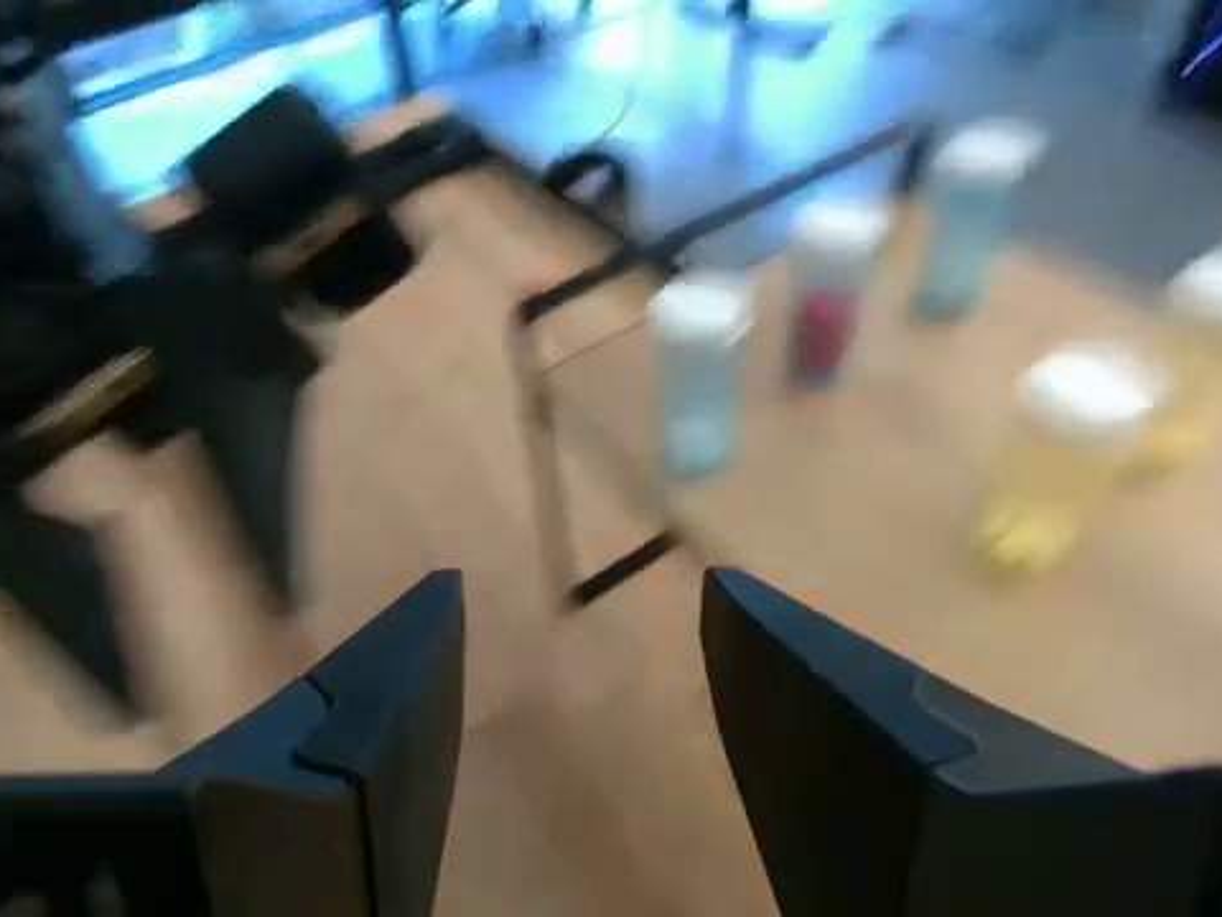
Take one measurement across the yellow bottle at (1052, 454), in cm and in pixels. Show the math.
Real size ~ 2.6 cm
Opposite edges: (1017, 435), (1111, 487)
Size in the image = sqrt((1111 - 1017)**2 + (487 - 435)**2) = 107 px
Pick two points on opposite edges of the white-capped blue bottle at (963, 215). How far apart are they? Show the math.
Real size ~ 2.8 cm
Opposite edges: (930, 202), (1006, 232)
Size in the image = sqrt((1006 - 930)**2 + (232 - 202)**2) = 82 px
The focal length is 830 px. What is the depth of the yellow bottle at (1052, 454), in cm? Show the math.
Distance from the camera = focal length * real size / size in the image = 830 * 2.6 / 107 = 20.2 cm
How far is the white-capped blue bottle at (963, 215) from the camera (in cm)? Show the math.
Distance from the camera = focal length * real size / size in the image = 830 * 2.8 / 82 = 28.3 cm
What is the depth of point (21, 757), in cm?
39.0
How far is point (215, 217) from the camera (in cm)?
22.5
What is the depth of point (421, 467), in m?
0.497
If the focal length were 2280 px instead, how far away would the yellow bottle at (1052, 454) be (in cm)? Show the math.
Distance from the camera = focal length * real size / size in the image = 2280 * 2.6 / 107 = 55.4 cm
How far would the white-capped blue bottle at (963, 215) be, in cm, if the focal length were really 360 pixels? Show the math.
Distance from the camera = focal length * real size / size in the image = 360 * 2.8 / 82 = 12.3 cm
